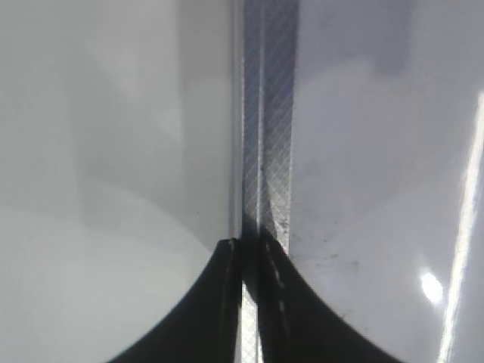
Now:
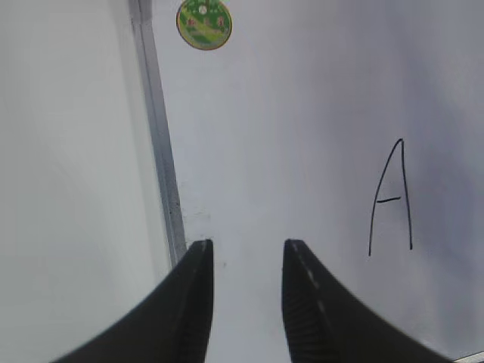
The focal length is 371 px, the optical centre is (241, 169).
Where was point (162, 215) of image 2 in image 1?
[237, 208]
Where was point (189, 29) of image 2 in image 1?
out of view
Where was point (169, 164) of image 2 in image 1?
[280, 82]
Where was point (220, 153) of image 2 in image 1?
[418, 73]
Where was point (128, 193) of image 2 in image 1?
[158, 143]
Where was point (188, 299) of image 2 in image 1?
on the gripper
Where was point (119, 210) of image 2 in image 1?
[131, 184]
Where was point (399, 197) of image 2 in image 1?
out of view
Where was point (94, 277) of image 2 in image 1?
[62, 324]
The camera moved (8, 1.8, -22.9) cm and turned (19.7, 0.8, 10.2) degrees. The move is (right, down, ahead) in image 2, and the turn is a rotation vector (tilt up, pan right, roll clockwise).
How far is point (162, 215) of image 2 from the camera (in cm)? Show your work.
Same point in image 1: (237, 208)
Lens distortion: small
With the camera's turn undone = (237, 208) rotated by (-19.7, -0.8, -10.2) degrees = (251, 347)
Disparity in y = 347 − 215 = 132 px
Pixels from centre = 347 − 169 = 178 px
Depth = (focal length × move down − pixels from centre × move ahead) / disparity = (371 × 1.8 − 178 × (-22.9)) / 132 = (667.8 − (-4076.2)) / 132 = 4744 / 132 = 35.9 cm
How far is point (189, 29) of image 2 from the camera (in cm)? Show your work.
Same point in image 1: out of view, so can't triangulate
Estimated depth ≈ 36.9 cm
